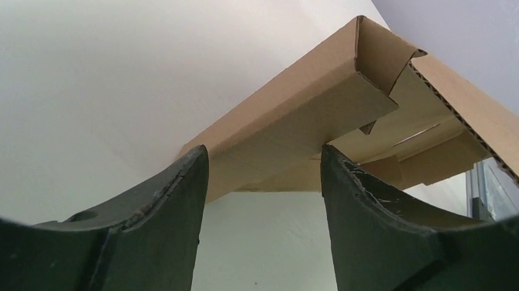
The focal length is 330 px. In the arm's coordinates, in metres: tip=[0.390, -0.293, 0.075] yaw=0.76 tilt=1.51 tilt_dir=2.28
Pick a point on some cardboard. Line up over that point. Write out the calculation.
Cardboard: at (368, 97)
Where the gripper would land: (229, 171)
Error right in the image ≈ 0.013 m
Error up in the image ≈ 0.010 m
Image right, in the arm's axes = (cos(yaw), sin(yaw)) = (cos(0.76), sin(0.76)) = (0.725, 0.689)
Image up, in the arm's axes = (-sin(yaw), cos(yaw)) = (-0.689, 0.725)
Move = error right × image right + error up × image up = 0.013 × (0.725, 0.689) + 0.010 × (-0.689, 0.725) = (0.003, 0.016) m
Goal = tip + move = (0.390, -0.293) + (0.003, 0.016) = (0.393, -0.277) m
Distance to move = √(0.003² + 0.016²) = 0.016 m
Lined up before the move (within 0.02 m)? 0.016 < 0.02, so yes
